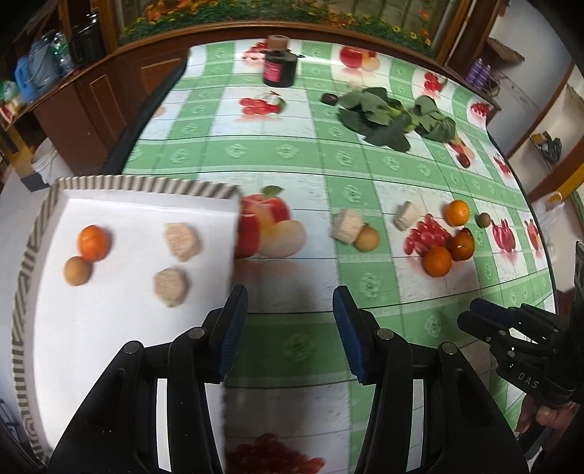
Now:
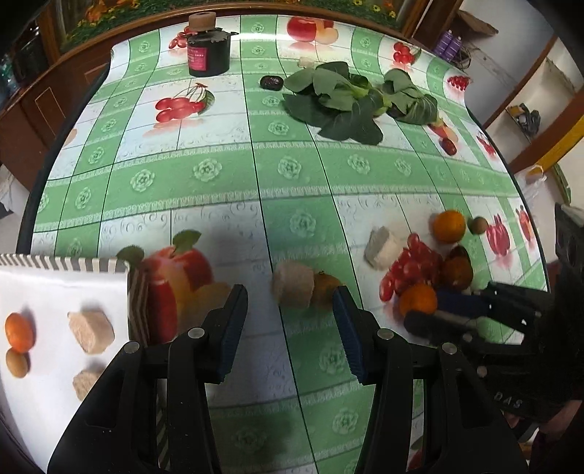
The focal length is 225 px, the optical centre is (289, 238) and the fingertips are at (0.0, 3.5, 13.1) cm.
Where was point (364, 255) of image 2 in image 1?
[393, 220]
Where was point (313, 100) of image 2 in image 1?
[360, 115]
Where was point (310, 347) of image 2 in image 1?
[354, 273]
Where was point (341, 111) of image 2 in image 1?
[380, 125]
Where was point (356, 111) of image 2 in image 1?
[391, 126]
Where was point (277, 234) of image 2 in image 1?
[334, 197]
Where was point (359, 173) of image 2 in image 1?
[391, 168]
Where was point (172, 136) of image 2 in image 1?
[257, 125]
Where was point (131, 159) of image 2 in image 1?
[224, 135]
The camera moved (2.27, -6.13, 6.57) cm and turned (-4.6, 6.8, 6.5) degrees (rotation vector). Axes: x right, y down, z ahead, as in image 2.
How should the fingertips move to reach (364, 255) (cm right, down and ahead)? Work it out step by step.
Same point in image 1: (393, 220)
Lens distortion: small
Without the rotation = (393, 220) rotated by (4.6, -6.8, -6.5) degrees = (360, 193)
Parallax in y = 193 - 255 = -62 px
Pixels from centre = 193 - 238 = -45 px
Depth = (focal length * move down - pixels from centre * move ahead) / parallax = (225 * (-6.13) - (-45) * 6.57) / (-62) = (-1379.25 - (-295.65)) / (-62) = -1083.6 / (-62) = 17.5 cm
Right of the camera ≈ 6.0 cm
Down from the camera ≈ 1.4 cm
From the fingertips = (right, down, depth) - fingertips = (6.0, 1.4, 17.5) - (0.0, 3.5, 13.1) = (6.0, -2.1, 4.4) cm
Between the fingers? no
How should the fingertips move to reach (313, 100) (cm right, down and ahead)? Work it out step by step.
Same point in image 1: (360, 115)
Lens distortion: too large to triangulate
Depth by eye ≈ 20.7 cm
Right of the camera ≈ 2.6 cm
Down from the camera ≈ -14.7 cm
From the fingertips = (right, down, depth) - fingertips = (2.6, -14.7, 20.7) - (0.0, 3.5, 13.1) = (2.6, -18.2, 7.6) cm
Between the fingers? no
